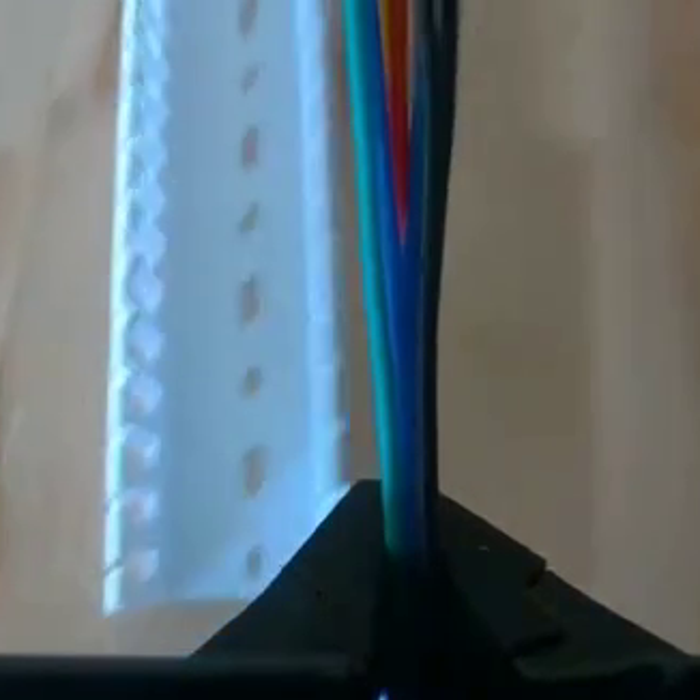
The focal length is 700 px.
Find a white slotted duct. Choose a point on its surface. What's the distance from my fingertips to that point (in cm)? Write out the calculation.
Where the fingertips would meet: pixel (384, 513), depth ~ 11.0 cm
White slotted duct: pixel (226, 421), depth ~ 19.7 cm
Forward = object depth - fingertip depth = 19.7 - 11.0 = 8.7 cm
Right of the fingertips ~ -3.7 cm
Down from the fingertips ~ -1.1 cm
Distance = sqrt(forward**2 + right**2 + down**2) = sqrt(8.7**2 + (-3.7)**2 + (-1.1)**2) = 9.5 cm
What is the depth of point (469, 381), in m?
0.199
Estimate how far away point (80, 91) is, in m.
0.226
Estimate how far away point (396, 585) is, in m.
0.082
